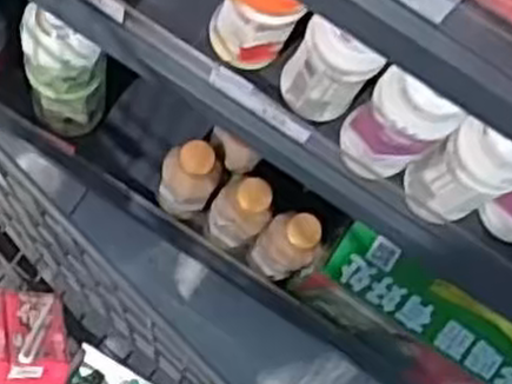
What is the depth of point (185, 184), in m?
1.044
